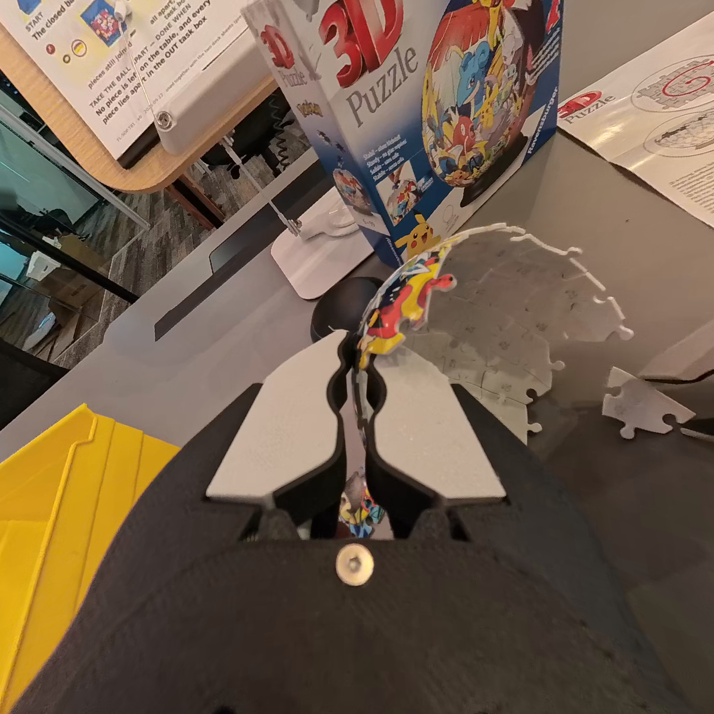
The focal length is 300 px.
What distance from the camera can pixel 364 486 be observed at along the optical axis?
0.204 m

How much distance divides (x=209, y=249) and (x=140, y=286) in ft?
8.941

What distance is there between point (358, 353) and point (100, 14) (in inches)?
12.84

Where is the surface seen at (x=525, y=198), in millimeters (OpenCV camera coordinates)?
(146, -137, 259)

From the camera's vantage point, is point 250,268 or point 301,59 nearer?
point 301,59

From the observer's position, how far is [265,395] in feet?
0.293

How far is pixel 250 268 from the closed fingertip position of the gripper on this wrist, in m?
0.347

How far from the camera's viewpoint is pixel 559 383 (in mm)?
182

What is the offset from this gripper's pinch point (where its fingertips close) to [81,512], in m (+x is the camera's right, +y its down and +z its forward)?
(-0.183, 0.113, 0.056)

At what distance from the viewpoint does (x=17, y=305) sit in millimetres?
4088

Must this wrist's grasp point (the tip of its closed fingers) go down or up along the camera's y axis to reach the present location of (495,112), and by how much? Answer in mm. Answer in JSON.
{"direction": "up", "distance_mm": 177}

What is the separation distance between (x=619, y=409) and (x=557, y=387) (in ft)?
0.102

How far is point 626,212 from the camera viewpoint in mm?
211

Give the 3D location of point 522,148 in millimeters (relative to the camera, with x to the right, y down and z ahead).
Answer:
(146, -185, 265)

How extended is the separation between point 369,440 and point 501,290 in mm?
131

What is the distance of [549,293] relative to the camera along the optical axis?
0.156 m

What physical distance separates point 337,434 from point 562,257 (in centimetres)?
13.4

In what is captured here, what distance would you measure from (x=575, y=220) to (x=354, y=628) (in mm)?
285

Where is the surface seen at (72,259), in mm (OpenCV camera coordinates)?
(-1285, -439, 1352)

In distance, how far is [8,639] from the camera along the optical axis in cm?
26.7

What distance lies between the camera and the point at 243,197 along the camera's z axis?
2.492 meters

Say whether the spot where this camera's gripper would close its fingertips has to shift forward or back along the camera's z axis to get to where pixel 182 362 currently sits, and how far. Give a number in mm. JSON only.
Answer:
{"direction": "forward", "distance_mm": 255}

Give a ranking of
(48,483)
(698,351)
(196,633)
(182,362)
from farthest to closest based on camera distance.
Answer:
(182,362), (48,483), (698,351), (196,633)

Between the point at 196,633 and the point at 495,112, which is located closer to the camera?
the point at 196,633

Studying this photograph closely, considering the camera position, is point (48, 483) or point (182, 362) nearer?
point (48, 483)

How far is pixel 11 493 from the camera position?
28.0cm

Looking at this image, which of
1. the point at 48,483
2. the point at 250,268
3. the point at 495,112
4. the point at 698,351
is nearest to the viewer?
the point at 698,351
